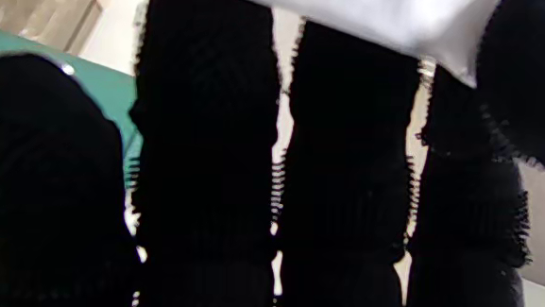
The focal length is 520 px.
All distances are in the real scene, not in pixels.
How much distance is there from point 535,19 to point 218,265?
0.065 m

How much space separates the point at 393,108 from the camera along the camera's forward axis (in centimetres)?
9.3

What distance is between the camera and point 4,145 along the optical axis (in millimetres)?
77

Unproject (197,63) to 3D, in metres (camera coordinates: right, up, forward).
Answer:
(-0.012, 0.015, 0.084)

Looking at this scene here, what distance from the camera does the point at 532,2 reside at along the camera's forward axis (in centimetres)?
7.3

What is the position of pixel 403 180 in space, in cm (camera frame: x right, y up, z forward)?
(2.5, -0.5, 9.7)

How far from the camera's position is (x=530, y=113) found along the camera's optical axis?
0.227 ft

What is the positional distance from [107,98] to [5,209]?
1.163ft

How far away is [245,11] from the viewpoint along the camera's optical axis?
3.40 inches

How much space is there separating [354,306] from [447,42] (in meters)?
0.050

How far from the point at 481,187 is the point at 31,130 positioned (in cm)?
8.2

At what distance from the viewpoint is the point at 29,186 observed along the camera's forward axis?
8.0 cm

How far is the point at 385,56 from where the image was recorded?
0.091 meters

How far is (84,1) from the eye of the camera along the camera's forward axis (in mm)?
635

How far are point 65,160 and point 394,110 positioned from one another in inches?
2.17

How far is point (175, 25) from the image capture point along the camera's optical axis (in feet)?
0.279

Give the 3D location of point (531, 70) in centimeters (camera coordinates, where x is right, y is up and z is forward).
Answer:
(3.7, 1.2, 7.0)
